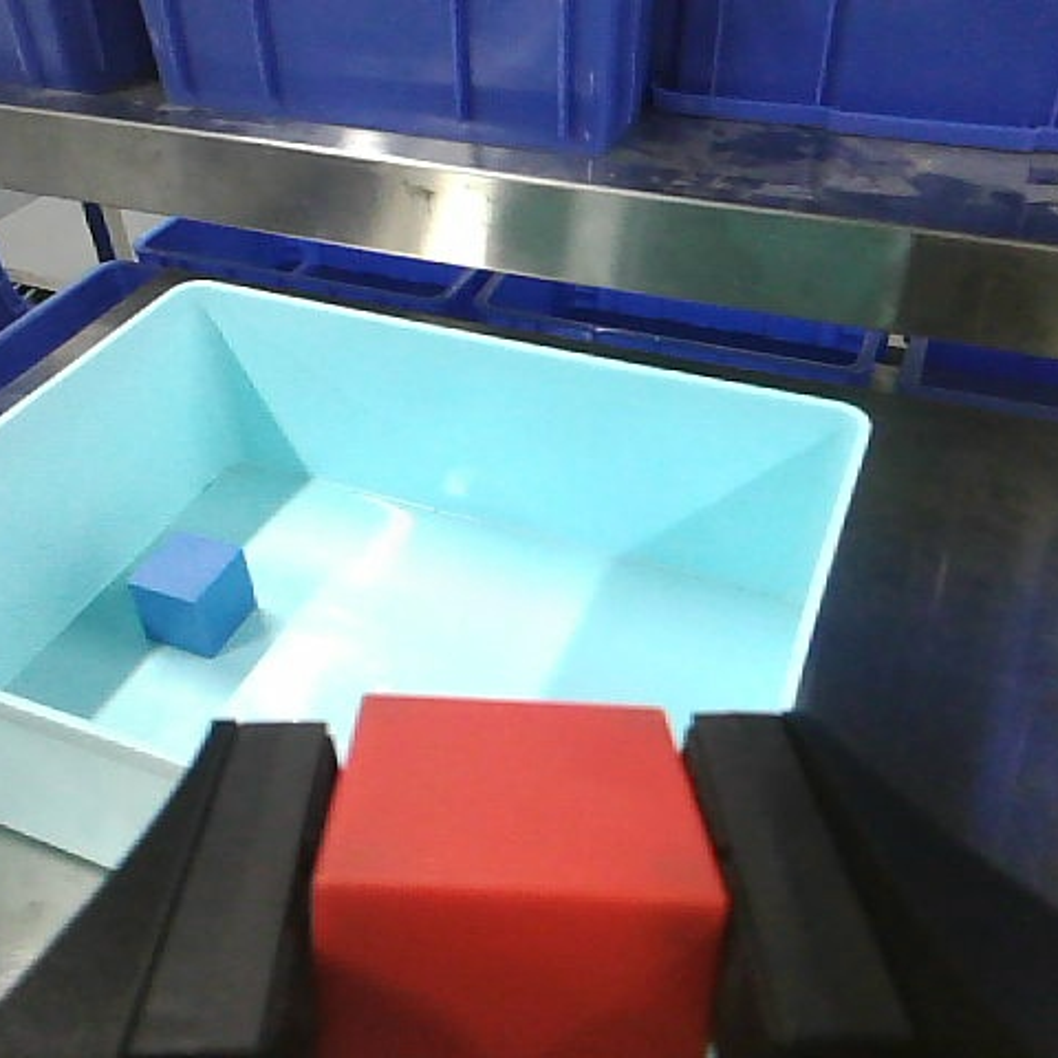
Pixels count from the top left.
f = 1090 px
[request] open gripper how much for the loose cube, in mm? Roughly is fine. Reply in plain English.
[reply] Somewhere near 52 mm.
[request] Range to the loose cube, in mm? Roughly is fine. Reply in plain English.
[reply] Close to 436 mm.
